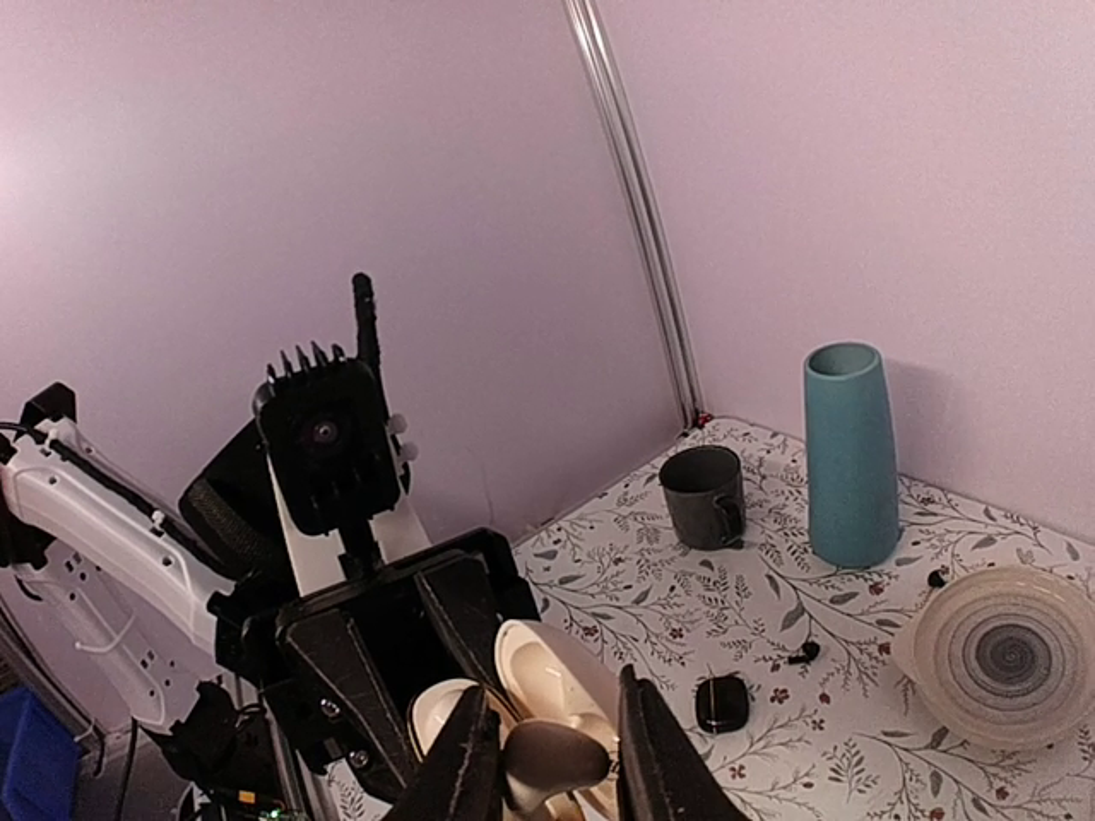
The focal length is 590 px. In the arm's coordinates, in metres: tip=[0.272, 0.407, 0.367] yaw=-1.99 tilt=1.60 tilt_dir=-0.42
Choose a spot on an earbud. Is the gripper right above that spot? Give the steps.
Earbud: pixel (556, 760)
Where the gripper would land: (577, 740)
Offset right in the image ~ 0.000 m
Offset up in the image ~ -0.012 m
Image right, in the arm's axes = (cos(yaw), sin(yaw)) = (cos(-1.99), sin(-1.99)) = (-0.407, -0.913)
Image up, in the arm's axes = (-sin(yaw), cos(yaw)) = (0.913, -0.407)
Move = offset right * image right + offset up * image up = 0.000 * (-0.407, -0.913) + (-0.012) * (0.913, -0.407) = (-0.011, 0.005) m
Goal = tip + move = (0.272, 0.407) + (-0.011, 0.005) = (0.261, 0.412) m
Length of the move = sqrt((-0.011)**2 + 0.005**2) = 0.012 m
Lined up (within 0.02 m)? 0.012 < 0.02, so yes
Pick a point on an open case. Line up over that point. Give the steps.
Open case: pixel (574, 657)
Where the gripper would land: (577, 740)
Offset right in the image ~ 0.002 m
Offset up in the image ~ 0.018 m
Image right, in the arm's axes = (cos(yaw), sin(yaw)) = (cos(-1.99), sin(-1.99)) = (-0.407, -0.913)
Image up, in the arm's axes = (-sin(yaw), cos(yaw)) = (0.913, -0.407)
Move = offset right * image right + offset up * image up = 0.002 * (-0.407, -0.913) + 0.018 * (0.913, -0.407) = (0.016, -0.009) m
Goal = tip + move = (0.272, 0.407) + (0.016, -0.009) = (0.288, 0.398) m
Length of the move = sqrt(0.016**2 + (-0.009)**2) = 0.018 m
Lined up before the move (within 0.02 m)? 0.018 < 0.02, so yes
